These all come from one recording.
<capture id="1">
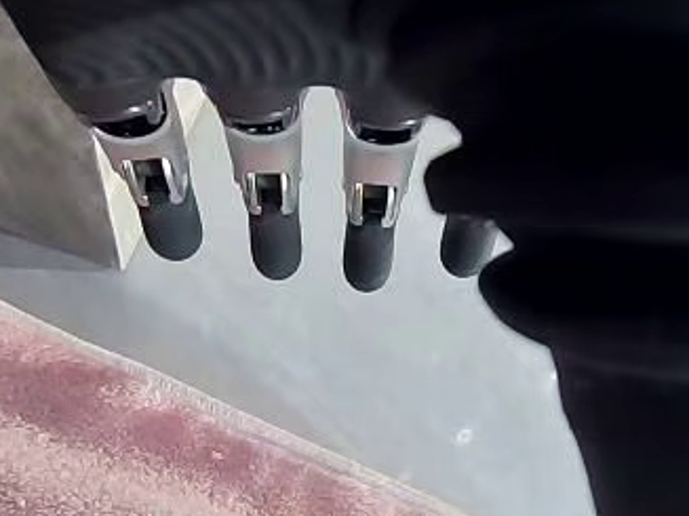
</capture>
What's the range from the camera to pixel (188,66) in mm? 91 mm
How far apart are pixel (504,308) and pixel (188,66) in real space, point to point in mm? 56 mm
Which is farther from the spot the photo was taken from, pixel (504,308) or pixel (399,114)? pixel (399,114)
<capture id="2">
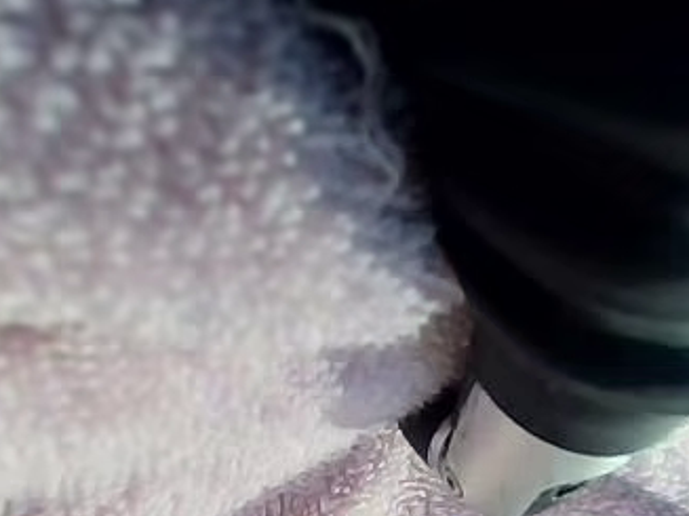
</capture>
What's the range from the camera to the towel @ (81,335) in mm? 75 mm
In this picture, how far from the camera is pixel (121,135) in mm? 64 mm
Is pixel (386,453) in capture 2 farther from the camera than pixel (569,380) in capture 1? yes
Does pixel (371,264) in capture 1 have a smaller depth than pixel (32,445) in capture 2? no
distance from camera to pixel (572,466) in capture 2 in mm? 74 mm
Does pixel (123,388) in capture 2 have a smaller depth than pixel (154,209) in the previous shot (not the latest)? yes
